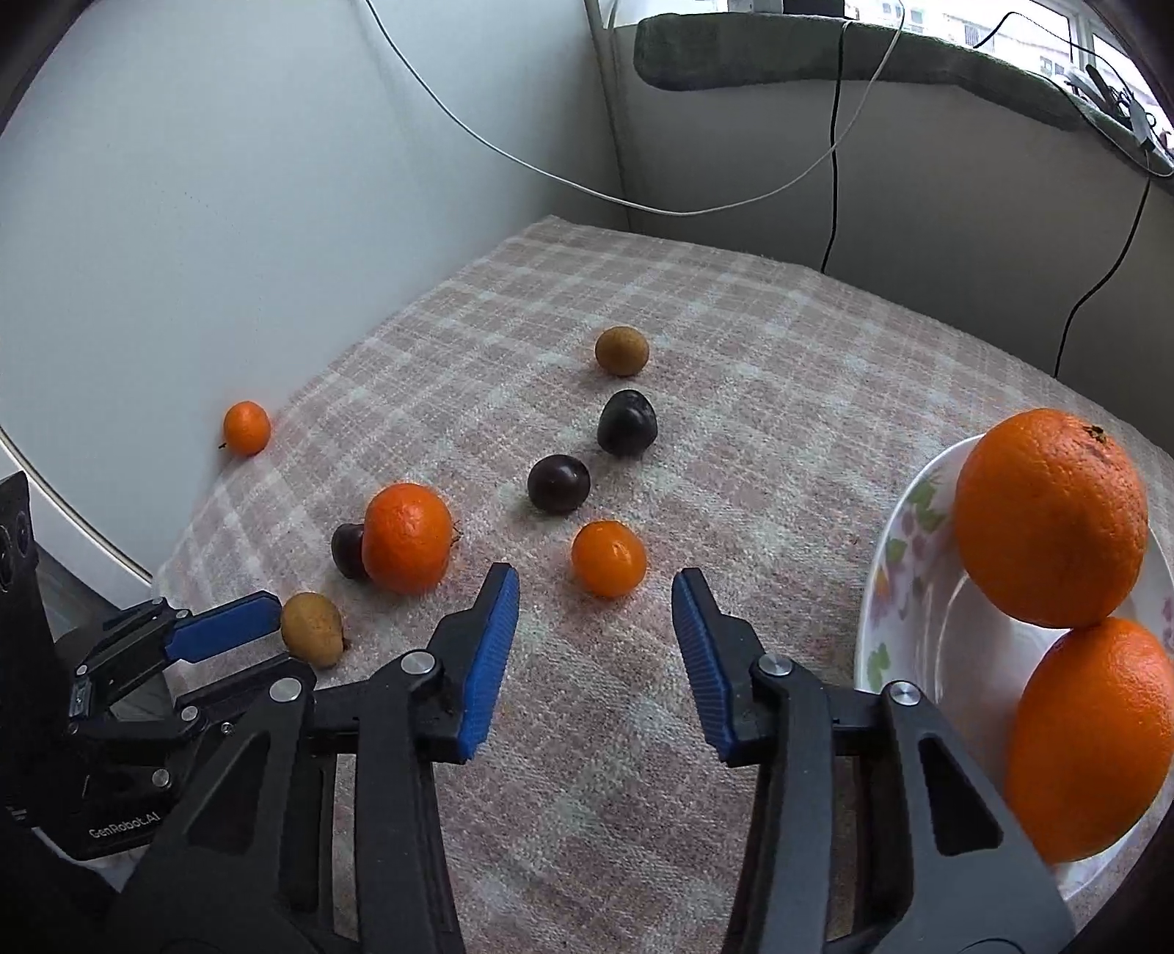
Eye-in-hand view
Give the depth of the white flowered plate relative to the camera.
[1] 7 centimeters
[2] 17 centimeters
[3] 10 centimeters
3

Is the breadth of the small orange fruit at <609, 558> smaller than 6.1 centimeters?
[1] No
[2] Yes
2

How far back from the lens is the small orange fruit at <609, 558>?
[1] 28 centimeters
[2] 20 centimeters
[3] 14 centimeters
3

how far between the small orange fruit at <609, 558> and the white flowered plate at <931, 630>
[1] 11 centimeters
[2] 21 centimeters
1

